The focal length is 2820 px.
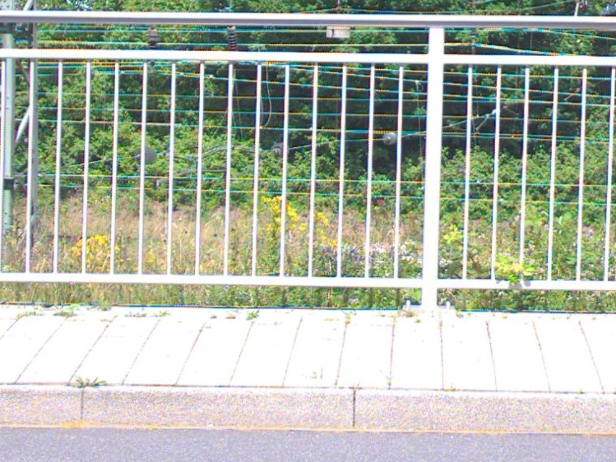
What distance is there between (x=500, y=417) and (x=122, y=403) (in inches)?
54.7

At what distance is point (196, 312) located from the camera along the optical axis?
38.9 ft

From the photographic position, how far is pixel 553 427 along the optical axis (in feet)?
32.2

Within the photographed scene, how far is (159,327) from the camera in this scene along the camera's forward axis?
11406mm

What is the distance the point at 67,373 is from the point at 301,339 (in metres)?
1.11

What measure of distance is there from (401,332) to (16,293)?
2000 millimetres

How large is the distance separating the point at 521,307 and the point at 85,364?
7.62 ft

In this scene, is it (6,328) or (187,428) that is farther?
(6,328)

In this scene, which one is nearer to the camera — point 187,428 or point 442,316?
point 187,428

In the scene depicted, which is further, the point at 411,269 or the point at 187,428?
the point at 411,269

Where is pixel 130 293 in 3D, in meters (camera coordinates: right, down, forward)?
(-0.78, 0.27, 12.40)

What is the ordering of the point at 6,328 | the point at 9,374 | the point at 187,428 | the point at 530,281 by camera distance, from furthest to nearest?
the point at 530,281, the point at 6,328, the point at 9,374, the point at 187,428

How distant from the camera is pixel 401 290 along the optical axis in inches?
502

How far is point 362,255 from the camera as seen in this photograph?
13.1 m

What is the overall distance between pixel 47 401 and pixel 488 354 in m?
1.70

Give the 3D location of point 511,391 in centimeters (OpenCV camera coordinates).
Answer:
(75, 58, 1032)

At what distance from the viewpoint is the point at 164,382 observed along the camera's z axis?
10.4m

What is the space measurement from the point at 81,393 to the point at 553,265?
301cm

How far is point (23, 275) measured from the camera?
13.3 meters

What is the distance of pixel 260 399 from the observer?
34.1ft

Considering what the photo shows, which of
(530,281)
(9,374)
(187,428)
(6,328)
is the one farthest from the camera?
(530,281)

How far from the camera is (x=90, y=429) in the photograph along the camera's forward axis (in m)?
9.75

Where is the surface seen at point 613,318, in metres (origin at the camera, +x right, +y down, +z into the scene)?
(1.28, 0.36, 11.76)
